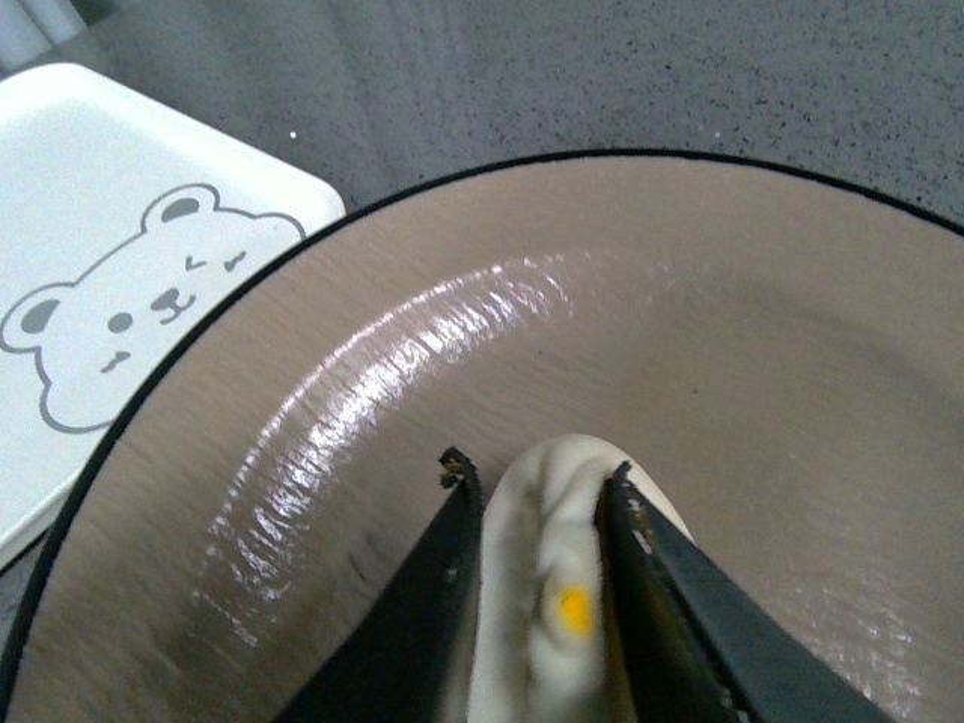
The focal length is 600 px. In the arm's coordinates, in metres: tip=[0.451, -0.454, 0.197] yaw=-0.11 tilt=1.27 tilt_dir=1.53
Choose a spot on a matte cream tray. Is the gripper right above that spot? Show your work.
Matte cream tray: at (137, 198)
Where the gripper would land: (534, 497)
Gap right in the picture ~ -0.179 m
Gap up in the picture ~ 0.193 m
Picture right, in the arm's axes = (cos(yaw), sin(yaw)) = (cos(-0.11), sin(-0.11)) = (0.994, -0.110)
Picture up, in the arm's axes = (-sin(yaw), cos(yaw)) = (0.110, 0.994)
Move = gap right * picture right + gap up * picture up = -0.179 * (0.994, -0.110) + 0.193 * (0.110, 0.994) = (-0.157, 0.212) m
Target = tip + move = (0.451, -0.454) + (-0.157, 0.212) = (0.294, -0.242) m
Distance to move = sqrt((-0.157)**2 + 0.212**2) = 0.264 m
Lined up (within 0.02 m)? 0.264 >= 0.02, so no
